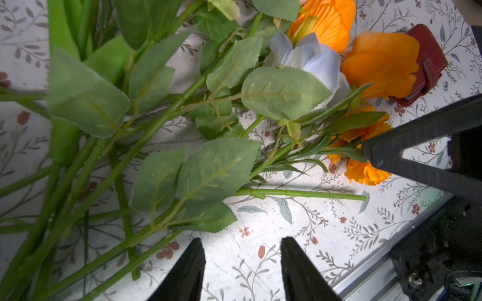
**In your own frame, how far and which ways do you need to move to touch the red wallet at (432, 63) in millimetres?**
Right 252 millimetres, then up 84 millimetres, then forward 183 millimetres.

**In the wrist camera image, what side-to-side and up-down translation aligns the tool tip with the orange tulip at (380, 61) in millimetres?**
Right 131 millimetres, then up 87 millimetres.

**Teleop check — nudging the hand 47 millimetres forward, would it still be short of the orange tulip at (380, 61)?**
Yep.

